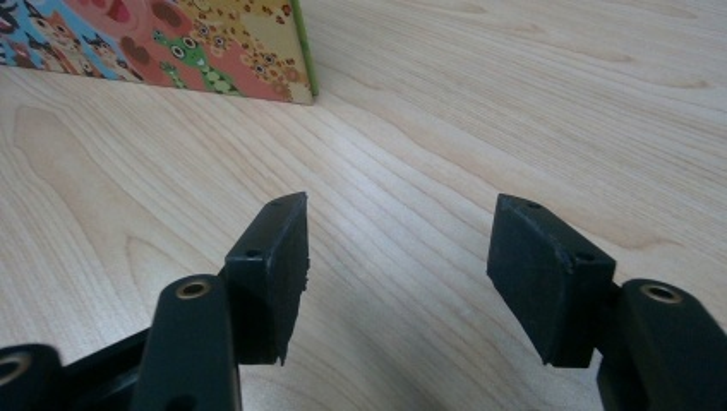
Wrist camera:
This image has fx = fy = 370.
(1) What's the range from the camera to point 542,50? Report lengths in m. Just the number.
Solution: 0.197
(2) What's the range from the camera to point 681,84? Report lengths in m. Just the number.
Solution: 0.175
(3) What's the range from the camera to point 62,160? Report lengths in m. Just the number.
Solution: 0.177
(4) What's the range from the camera to point 432,154? Report lengths in m. Just the number.
Solution: 0.162
(5) What's the range from the camera to point 268,26? Report lengths in m. Just the number.
Solution: 0.157
(6) What's the range from the camera to point 455,319? Report lengths in m. Just the number.
Solution: 0.123
(7) Could you tell me how far apart point 62,160 and point 455,319 really are? Report lengths in m. Just the number.
Solution: 0.192
